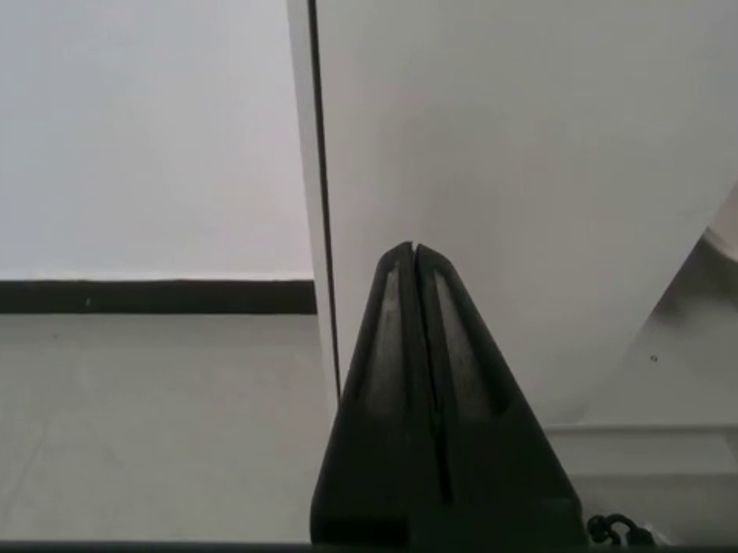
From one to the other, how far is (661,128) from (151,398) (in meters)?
0.69

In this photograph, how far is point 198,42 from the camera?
527 mm

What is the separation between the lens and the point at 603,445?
0.66 metres

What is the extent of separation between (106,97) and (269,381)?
1.360 ft

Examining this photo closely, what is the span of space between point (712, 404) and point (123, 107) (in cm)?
73.6

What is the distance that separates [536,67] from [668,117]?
0.09 meters

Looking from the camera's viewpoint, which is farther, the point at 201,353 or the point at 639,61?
the point at 201,353

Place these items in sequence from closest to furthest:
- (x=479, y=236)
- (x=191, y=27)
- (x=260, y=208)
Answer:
(x=479, y=236), (x=191, y=27), (x=260, y=208)

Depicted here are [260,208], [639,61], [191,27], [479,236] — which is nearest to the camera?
[639,61]

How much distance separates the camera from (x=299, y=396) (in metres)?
0.72

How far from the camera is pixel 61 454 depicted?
26.12 inches

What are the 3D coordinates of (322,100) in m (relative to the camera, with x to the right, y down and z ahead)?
(-0.024, -0.090, 0.260)

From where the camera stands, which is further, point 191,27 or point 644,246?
point 191,27

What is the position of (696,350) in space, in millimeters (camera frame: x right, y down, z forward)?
(391, 88, 604)

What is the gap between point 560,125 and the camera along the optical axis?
0.907ft

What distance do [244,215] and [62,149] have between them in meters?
0.22

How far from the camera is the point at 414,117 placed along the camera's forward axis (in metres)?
0.27

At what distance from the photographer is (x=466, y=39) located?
242mm

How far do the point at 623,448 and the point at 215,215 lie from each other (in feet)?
2.03

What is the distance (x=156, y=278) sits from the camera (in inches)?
30.01

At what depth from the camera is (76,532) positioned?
576 mm

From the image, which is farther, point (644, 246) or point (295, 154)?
point (295, 154)

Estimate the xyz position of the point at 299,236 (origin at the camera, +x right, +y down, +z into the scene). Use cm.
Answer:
(-9.7, -5.5, 70.6)
